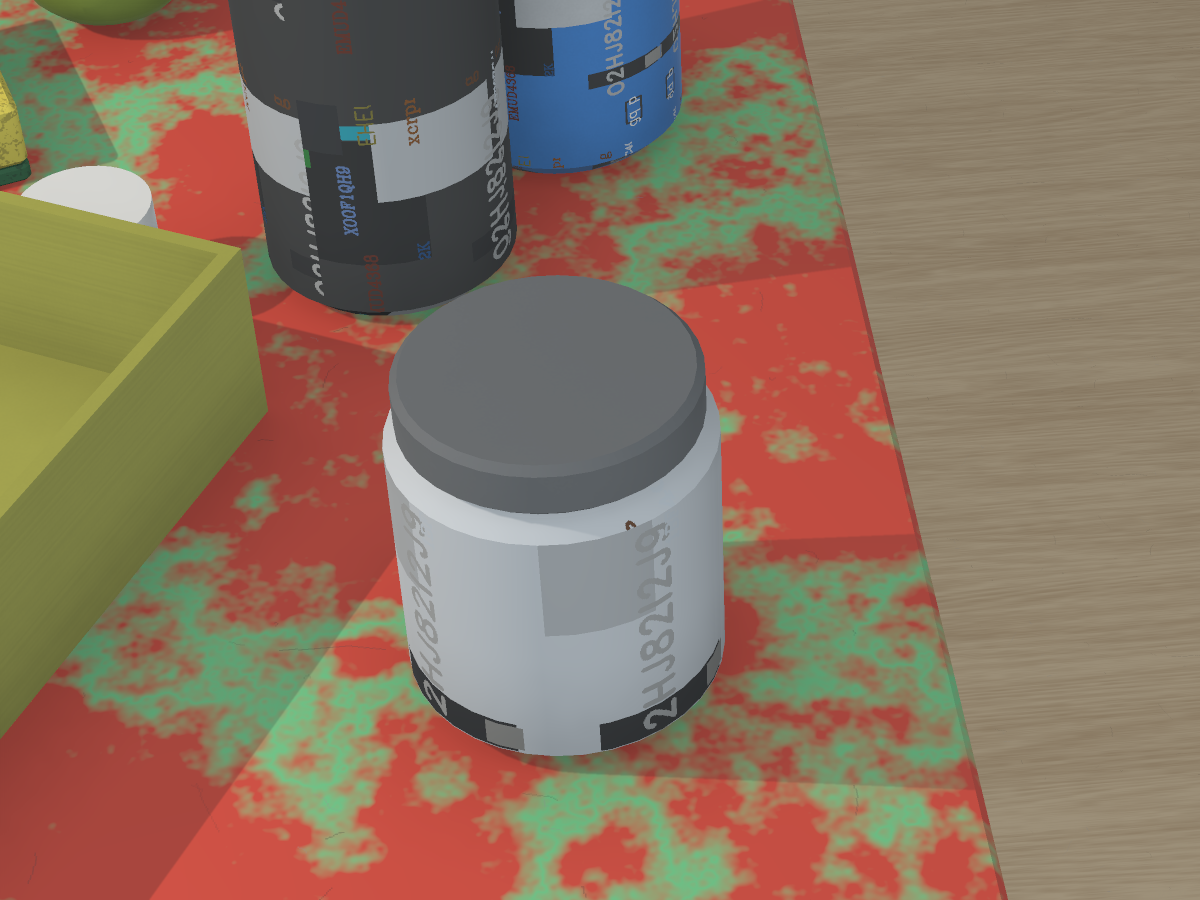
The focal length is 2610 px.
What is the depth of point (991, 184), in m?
2.031
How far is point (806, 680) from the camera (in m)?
0.672
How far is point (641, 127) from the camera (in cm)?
84.3
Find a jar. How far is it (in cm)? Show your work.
Pixel: (557, 514)
Edges: (547, 276), (559, 755)
Size in the image = √((559 − 547)² + (755 − 276)²) = 479 px
Real size ≈ 11.9 cm
Distance from the camera = focal length × real size / size in the image = 2610 × 11.9 / 479 = 64.8 cm
